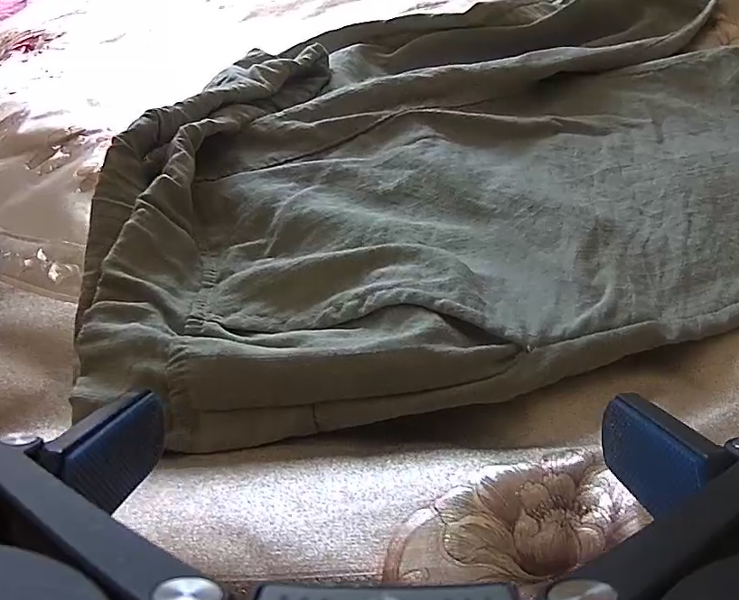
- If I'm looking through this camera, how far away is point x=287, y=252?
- Roughly 284 mm from the viewpoint.
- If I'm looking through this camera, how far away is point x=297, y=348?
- Roughly 213 mm from the viewpoint.
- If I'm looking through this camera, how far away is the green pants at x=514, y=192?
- Roughly 282 mm from the viewpoint.
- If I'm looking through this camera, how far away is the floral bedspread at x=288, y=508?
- Roughly 175 mm from the viewpoint.
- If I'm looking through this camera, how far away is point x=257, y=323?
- Roughly 244 mm from the viewpoint.
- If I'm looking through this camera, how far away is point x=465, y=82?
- Roughly 361 mm from the viewpoint.
